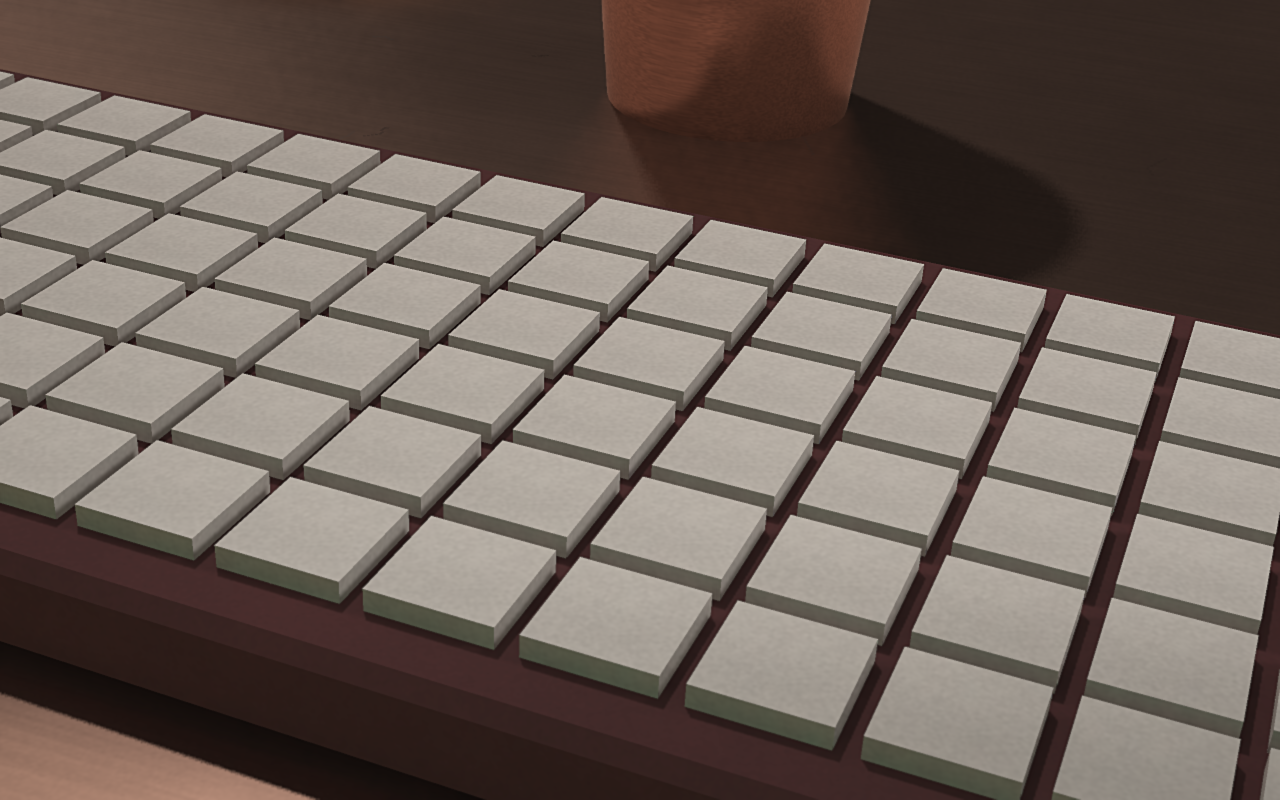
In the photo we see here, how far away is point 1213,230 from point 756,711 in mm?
190

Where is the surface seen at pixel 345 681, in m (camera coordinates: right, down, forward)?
(-0.031, 0.030, 0.190)

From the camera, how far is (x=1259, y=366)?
0.252m

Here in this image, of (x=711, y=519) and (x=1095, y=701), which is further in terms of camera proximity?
(x=711, y=519)

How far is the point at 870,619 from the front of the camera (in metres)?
0.196

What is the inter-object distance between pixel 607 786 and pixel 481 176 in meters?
0.147

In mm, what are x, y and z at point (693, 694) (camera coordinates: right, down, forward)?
(6, 30, 185)

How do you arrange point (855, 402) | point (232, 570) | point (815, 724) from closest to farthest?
point (815, 724) → point (232, 570) → point (855, 402)

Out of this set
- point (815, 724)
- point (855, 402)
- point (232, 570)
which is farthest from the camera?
point (855, 402)

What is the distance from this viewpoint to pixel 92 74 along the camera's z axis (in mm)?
378

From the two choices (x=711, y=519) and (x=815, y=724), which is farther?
(x=711, y=519)

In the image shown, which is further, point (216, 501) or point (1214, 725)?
point (216, 501)

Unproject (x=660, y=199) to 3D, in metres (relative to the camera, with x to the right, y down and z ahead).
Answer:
(0.004, -0.037, 0.335)

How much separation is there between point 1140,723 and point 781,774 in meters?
0.038

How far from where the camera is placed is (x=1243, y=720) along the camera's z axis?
184mm

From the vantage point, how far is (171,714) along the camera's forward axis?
0.203 meters

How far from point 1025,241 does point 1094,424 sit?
9.4 centimetres

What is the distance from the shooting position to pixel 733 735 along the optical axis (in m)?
0.183

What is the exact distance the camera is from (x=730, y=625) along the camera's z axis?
19.4 centimetres

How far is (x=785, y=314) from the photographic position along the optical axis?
0.259 metres

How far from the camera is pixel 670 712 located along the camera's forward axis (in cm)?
18.5

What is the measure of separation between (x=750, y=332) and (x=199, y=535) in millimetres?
90
